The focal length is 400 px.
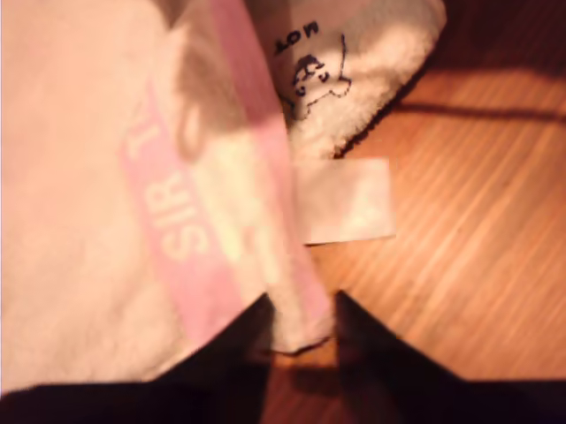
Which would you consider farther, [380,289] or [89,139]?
[89,139]

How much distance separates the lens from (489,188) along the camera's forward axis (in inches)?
5.29

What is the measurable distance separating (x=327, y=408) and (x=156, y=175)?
4.09 inches

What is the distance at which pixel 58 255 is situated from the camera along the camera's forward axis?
0.522 ft

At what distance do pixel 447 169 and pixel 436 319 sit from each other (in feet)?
0.168

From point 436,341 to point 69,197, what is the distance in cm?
15.0

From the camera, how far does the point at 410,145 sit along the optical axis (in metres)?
0.143

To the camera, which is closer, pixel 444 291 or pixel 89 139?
pixel 444 291

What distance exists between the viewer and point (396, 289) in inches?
5.20

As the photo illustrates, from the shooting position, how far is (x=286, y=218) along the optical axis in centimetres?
14.0

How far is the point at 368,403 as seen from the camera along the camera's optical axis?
92mm

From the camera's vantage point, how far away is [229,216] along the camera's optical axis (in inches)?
5.72

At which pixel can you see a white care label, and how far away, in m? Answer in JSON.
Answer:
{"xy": [346, 199], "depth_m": 0.142}

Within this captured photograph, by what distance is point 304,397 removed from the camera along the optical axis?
0.425ft

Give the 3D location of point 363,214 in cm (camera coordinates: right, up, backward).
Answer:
(2.5, 0.2, -14.0)

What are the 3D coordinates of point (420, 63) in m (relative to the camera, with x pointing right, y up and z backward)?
(0.046, 0.057, -0.145)

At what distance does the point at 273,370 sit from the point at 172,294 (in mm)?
45
